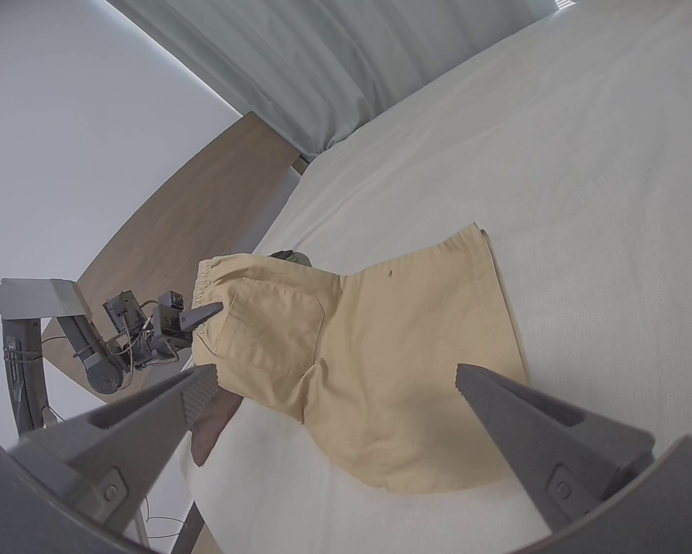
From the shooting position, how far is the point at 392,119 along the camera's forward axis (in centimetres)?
85.6

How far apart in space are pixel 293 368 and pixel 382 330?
132 mm

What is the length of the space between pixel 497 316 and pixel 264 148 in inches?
54.27

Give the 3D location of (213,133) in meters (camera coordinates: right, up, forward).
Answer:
(-0.700, 0.736, 1.103)

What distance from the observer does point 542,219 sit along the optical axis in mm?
234

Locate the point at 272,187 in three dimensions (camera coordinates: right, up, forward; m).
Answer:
(-0.383, 0.454, 1.227)

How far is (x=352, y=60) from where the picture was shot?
2.924ft

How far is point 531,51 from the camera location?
0.417 meters

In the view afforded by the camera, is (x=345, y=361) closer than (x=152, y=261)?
Yes

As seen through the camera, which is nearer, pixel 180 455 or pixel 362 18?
pixel 180 455

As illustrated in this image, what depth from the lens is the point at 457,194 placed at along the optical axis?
360 mm

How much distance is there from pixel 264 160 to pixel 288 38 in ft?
2.066

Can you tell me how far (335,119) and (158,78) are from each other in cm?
102.0

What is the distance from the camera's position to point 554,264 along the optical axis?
0.203 meters

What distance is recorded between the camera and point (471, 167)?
37.0cm

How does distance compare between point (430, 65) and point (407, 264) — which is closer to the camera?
point (407, 264)

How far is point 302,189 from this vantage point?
3.670 ft

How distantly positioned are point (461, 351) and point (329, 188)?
727mm

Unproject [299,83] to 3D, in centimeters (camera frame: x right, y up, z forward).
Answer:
(-22.6, 95.0, 102.9)

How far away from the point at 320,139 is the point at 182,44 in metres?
0.976

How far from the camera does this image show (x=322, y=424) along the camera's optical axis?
11.12 inches

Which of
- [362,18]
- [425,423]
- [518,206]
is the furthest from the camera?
[362,18]

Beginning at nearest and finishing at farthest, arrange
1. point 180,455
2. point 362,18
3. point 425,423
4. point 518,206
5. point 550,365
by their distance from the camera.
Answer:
point 550,365, point 425,423, point 518,206, point 180,455, point 362,18
